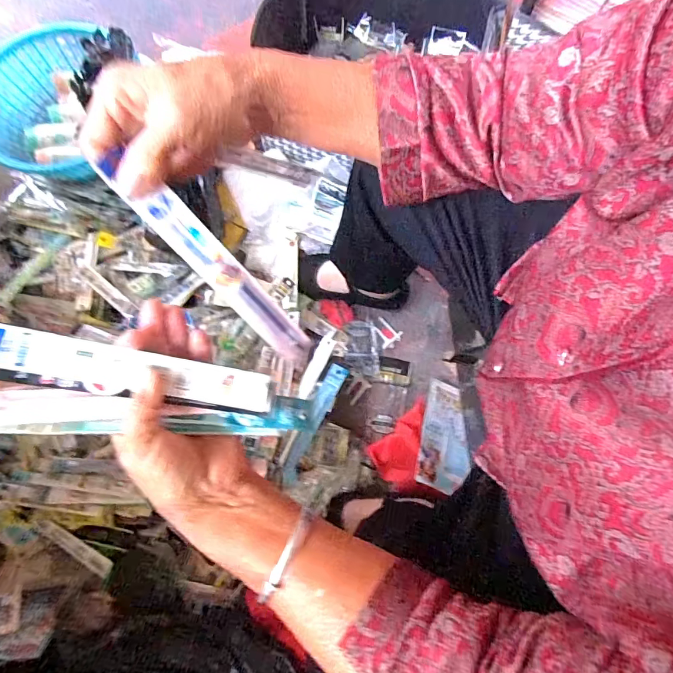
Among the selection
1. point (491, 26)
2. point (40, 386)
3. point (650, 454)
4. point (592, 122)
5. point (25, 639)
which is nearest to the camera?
point (650, 454)

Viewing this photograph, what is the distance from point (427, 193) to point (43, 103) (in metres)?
0.967

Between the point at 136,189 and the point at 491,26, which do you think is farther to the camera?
the point at 491,26

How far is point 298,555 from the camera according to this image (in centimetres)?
25.6

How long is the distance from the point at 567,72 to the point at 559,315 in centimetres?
13.7

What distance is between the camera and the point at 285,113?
0.903 feet

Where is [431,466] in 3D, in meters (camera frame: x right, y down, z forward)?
(0.145, 0.199, 0.652)

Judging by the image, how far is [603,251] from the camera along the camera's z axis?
205 mm

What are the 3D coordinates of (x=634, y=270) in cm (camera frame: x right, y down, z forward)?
(13.4, -3.0, 19.0)

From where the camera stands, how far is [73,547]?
616mm

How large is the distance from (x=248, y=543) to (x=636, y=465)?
8.26 inches

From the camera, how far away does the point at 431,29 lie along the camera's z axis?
2.658 ft

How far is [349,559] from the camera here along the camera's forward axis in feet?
0.865

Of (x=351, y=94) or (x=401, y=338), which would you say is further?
(x=401, y=338)

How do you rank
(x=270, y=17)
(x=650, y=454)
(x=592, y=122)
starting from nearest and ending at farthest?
(x=650, y=454) < (x=592, y=122) < (x=270, y=17)

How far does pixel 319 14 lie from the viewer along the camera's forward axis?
82.2 centimetres

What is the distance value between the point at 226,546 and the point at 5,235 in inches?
34.77

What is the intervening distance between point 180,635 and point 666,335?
2.292 feet

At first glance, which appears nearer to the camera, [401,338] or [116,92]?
[116,92]

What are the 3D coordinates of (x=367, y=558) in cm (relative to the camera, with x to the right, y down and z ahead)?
(2.0, 14.0, 26.8)

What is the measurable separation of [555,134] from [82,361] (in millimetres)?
325

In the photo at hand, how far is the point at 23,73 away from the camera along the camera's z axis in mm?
854

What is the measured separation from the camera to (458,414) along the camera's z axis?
71.7 cm
